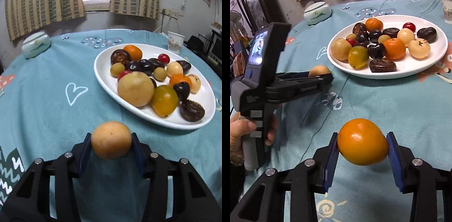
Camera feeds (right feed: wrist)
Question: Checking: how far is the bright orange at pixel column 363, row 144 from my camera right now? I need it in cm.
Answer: 9.6 cm

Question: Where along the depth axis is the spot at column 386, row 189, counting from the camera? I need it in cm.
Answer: 13.3 cm

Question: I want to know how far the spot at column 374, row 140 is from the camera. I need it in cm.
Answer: 9.7 cm

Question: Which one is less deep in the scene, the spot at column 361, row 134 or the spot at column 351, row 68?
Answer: The spot at column 361, row 134

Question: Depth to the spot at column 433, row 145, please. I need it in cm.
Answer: 13.7 cm

